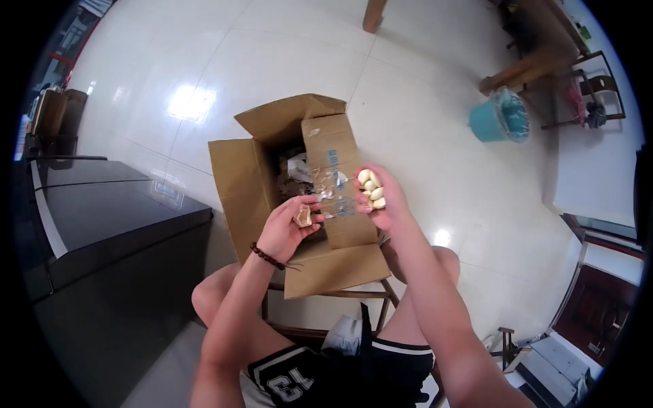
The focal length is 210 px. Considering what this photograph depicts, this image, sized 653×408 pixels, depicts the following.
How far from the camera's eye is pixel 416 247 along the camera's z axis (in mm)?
329

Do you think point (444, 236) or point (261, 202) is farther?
point (444, 236)

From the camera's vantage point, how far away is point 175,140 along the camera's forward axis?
32.81 inches

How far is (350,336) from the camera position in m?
0.46

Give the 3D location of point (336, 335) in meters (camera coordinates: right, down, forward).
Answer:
(0.012, 0.352, 0.459)

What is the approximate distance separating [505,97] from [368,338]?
1.08 metres

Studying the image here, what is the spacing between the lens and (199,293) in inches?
13.08

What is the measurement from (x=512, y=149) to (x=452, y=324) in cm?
89.7

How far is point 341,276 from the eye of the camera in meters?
0.48

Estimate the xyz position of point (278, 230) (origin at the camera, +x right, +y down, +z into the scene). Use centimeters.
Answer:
(-9.1, 5.2, 34.5)

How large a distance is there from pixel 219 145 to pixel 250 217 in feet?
0.67

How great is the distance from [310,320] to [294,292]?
0.60m

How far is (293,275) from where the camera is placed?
50.5 centimetres

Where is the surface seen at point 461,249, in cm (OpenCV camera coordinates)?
(69.7, 27.0, 94.4)

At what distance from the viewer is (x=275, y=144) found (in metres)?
0.61

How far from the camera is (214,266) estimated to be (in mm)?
910

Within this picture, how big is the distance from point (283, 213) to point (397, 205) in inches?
7.74

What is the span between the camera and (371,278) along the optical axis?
0.46 m

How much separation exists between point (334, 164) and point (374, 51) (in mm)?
695
